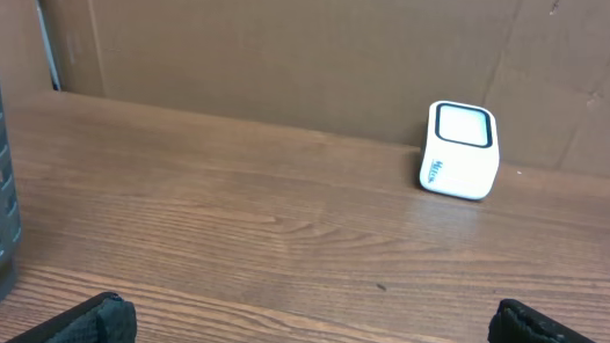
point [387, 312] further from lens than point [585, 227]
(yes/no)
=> No
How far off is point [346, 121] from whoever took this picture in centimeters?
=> Point [346, 121] appears at a camera distance of 63.2cm.
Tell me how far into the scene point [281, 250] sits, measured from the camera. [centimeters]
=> Along the camera's viewing axis, point [281, 250] is 36.1cm out.
